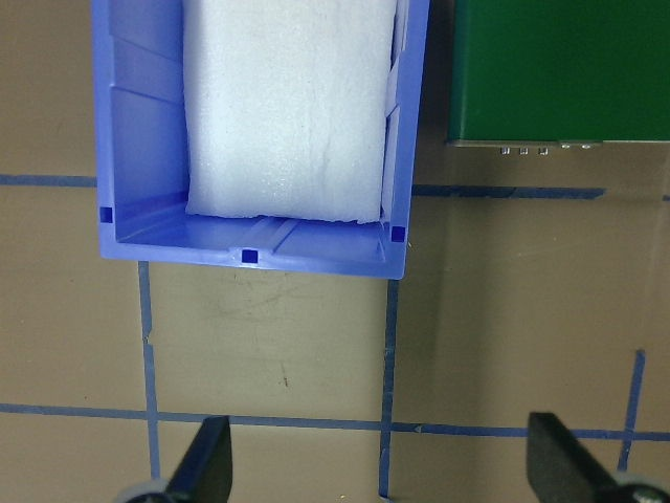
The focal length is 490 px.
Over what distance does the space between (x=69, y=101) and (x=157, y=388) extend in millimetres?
297

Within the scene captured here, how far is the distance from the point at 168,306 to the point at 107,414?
0.15 m

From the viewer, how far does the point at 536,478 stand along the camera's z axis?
0.13 metres

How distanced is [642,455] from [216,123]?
21.24 inches

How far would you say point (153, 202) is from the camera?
0.38 meters

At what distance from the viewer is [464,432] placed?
0.52 metres

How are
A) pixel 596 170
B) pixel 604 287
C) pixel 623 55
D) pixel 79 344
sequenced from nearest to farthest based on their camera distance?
pixel 623 55, pixel 596 170, pixel 604 287, pixel 79 344

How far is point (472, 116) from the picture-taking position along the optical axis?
14.14 inches

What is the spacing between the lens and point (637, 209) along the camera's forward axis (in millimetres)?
445

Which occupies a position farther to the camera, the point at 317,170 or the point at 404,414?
the point at 404,414

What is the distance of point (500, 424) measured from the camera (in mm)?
512

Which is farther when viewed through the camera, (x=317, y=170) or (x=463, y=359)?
(x=463, y=359)

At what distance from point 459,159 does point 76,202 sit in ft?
1.19

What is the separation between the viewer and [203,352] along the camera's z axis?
0.51 m

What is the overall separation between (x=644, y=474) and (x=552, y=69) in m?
0.44

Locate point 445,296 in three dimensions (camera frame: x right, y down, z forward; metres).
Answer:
(0.099, 0.044, 0.476)

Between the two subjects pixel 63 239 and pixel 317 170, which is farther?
pixel 63 239

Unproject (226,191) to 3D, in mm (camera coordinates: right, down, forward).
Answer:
(-100, -51, 418)

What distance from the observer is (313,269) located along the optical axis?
1.081ft

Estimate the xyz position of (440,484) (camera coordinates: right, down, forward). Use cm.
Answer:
(10.5, 25.5, 53.4)

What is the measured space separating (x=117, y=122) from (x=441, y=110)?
0.856 ft

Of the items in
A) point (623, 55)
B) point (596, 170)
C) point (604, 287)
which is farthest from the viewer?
point (604, 287)

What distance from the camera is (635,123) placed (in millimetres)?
354
